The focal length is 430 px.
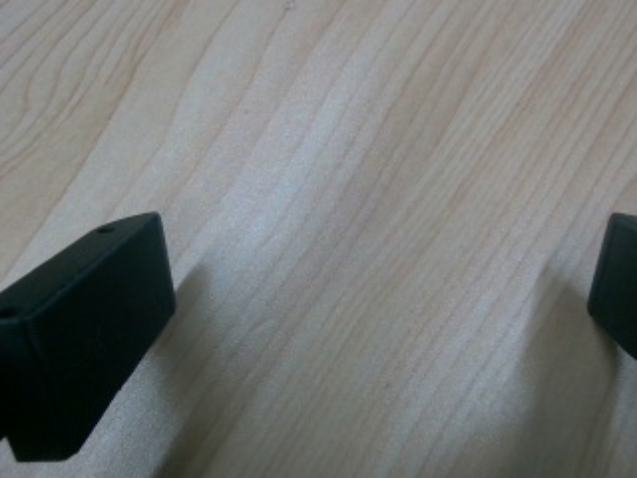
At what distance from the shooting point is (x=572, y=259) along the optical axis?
3.74 inches

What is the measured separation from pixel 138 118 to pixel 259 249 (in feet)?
0.169

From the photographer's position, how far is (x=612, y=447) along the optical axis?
80 millimetres

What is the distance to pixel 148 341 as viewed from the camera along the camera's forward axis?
7.8 centimetres

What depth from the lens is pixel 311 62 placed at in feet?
0.402

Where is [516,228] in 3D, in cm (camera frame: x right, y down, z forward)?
(4.7, -0.3, 9.9)

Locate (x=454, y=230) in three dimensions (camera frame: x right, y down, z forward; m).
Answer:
(0.032, -0.002, 0.100)

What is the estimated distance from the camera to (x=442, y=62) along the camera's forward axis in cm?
12.0

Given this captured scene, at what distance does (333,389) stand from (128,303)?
4.3 centimetres

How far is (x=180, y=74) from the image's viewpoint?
0.124 m

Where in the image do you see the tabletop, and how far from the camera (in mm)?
(347, 130), 113 mm

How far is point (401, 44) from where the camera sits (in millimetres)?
124

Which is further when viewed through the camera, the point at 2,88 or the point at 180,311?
the point at 2,88

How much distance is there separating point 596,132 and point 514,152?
2.4cm

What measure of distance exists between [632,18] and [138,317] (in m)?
0.157

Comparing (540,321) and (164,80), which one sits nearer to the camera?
(540,321)

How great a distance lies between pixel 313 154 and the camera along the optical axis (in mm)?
111

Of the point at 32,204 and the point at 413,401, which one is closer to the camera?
the point at 413,401
